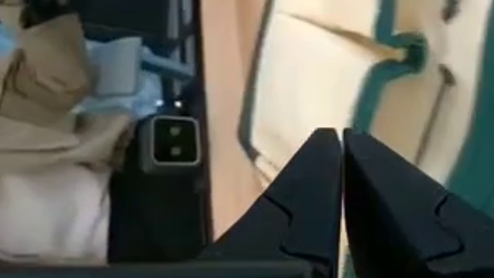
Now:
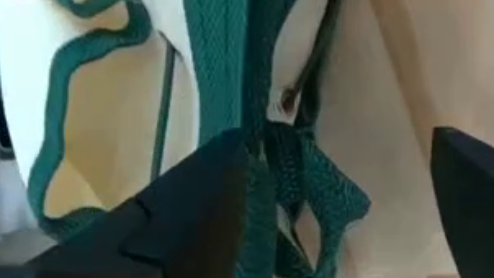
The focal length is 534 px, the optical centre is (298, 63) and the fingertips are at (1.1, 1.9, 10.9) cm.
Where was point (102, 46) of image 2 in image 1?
[400, 69]
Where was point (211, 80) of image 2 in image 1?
[487, 96]
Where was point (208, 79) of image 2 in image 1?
[485, 95]
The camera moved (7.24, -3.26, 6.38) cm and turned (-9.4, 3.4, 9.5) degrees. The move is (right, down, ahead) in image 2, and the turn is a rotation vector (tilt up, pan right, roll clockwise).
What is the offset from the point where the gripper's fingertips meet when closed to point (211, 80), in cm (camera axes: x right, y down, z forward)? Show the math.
In image 1: (487, 96)
Lens distortion: small
Without the rotation = (487, 96) rotated by (9.4, -3.4, -9.5) degrees = (449, -20)
Shift in x = 449 - 211 = 238 px
Pixels from centre = 449 - 298 = 151 px
Depth = (focal length * move right - pixels from centre * move ahead) / shift = (534 * 7.24 - 151 * 6.38) / 238 = (3866.16 - 963.38) / 238 = 2902.78 / 238 = 12.2 cm
Right of the camera = (x - centre x) * depth / focal length = (211 - 298) * 12.2 / 534 = -2.0 cm
Down from the camera = (y - centre y) * depth / focal length = (80 - 63) * 12.2 / 534 = 0.4 cm
From the fingertips = (right, down, depth) - fingertips = (-2.0, 0.4, 12.2) - (1.1, 1.9, 10.9) = (-3.1, -1.5, 1.3) cm
Is that point where the fingertips would close? no
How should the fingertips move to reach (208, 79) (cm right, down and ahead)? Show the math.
In image 1: (485, 95)
Lens distortion: small
Without the rotation = (485, 95) rotated by (9.4, -3.4, -9.5) degrees = (447, -21)
Shift in x = 447 - 208 = 239 px
Pixels from centre = 447 - 298 = 149 px
Depth = (focal length * move right - pixels from centre * move ahead) / shift = (534 * 7.24 - 149 * 6.38) / 239 = (3866.16 - 950.62) / 239 = 2915.54 / 239 = 12.2 cm
Right of the camera = (x - centre x) * depth / focal length = (208 - 298) * 12.2 / 534 = -2.1 cm
Down from the camera = (y - centre y) * depth / focal length = (79 - 63) * 12.2 / 534 = 0.4 cm
From the fingertips = (right, down, depth) - fingertips = (-2.1, 0.4, 12.2) - (1.1, 1.9, 10.9) = (-3.2, -1.5, 1.3) cm
Is that point where the fingertips would close? no
